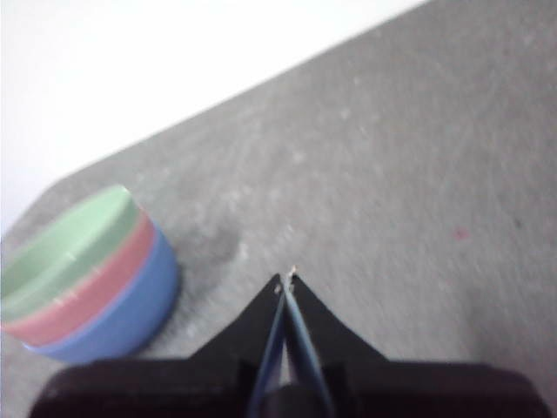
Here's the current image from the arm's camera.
Operator: nearer the camera? the spot at pixel 255,23 or the spot at pixel 39,219
Return JSON.
Robot: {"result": "spot at pixel 255,23"}
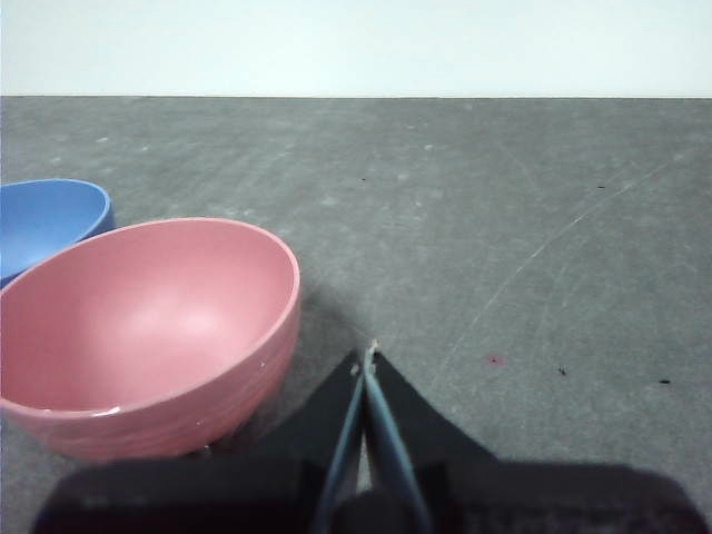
Operator: nearer the camera? the spot at pixel 165,47 or the spot at pixel 485,27
Return JSON.
Robot: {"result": "spot at pixel 485,27"}
